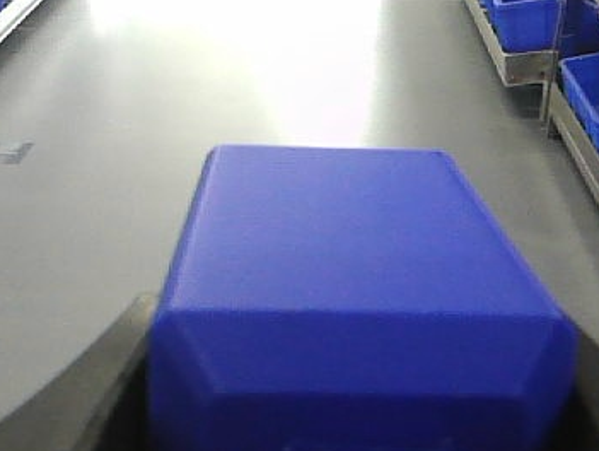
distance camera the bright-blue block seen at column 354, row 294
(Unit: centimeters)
Around 9 cm.
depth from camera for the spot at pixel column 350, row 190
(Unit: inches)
It's roughly 5 in from the lens.
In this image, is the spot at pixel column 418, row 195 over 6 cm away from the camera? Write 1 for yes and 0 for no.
1
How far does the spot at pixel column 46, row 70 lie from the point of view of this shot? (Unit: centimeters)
Looks like 300 cm.
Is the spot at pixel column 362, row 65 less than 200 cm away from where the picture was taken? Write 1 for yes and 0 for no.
0
